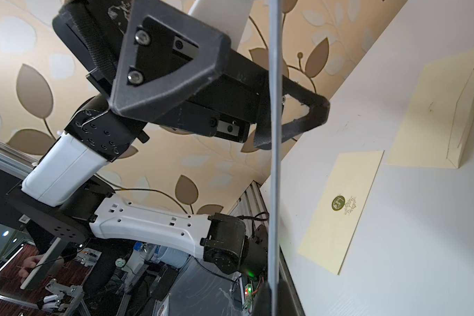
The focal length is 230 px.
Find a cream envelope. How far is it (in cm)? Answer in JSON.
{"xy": [330, 232], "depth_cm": 42.3}
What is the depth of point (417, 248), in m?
0.300
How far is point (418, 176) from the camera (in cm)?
34.8
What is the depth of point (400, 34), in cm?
57.9
